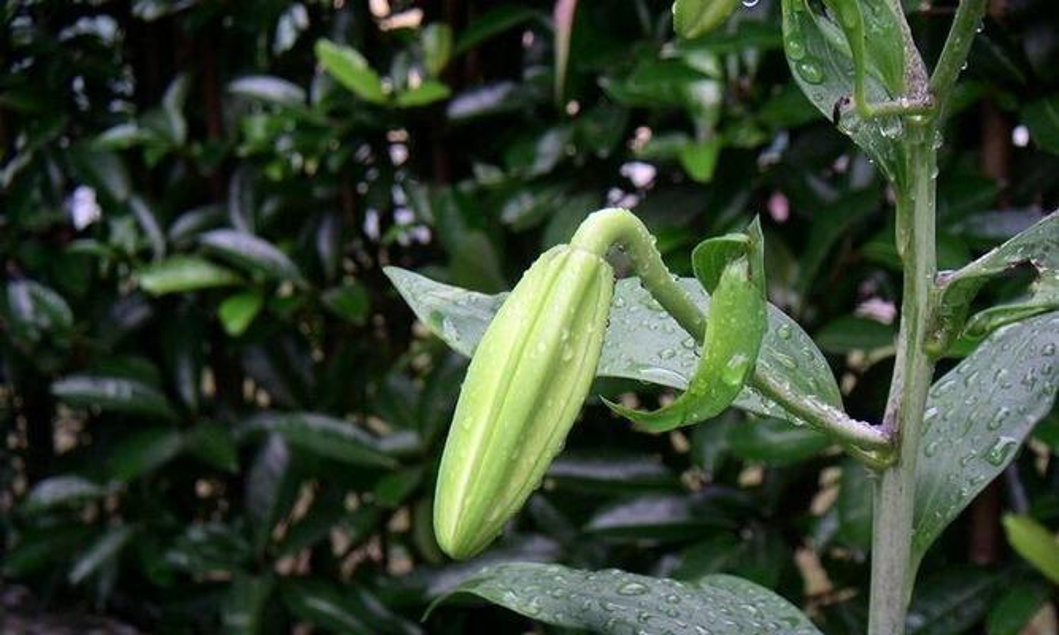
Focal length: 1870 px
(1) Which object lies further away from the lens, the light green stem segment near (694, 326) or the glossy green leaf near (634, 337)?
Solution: the glossy green leaf
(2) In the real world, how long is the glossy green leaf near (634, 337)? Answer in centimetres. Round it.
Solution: 12 cm
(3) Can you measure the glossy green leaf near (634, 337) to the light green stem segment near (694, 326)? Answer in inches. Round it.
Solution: 3 in
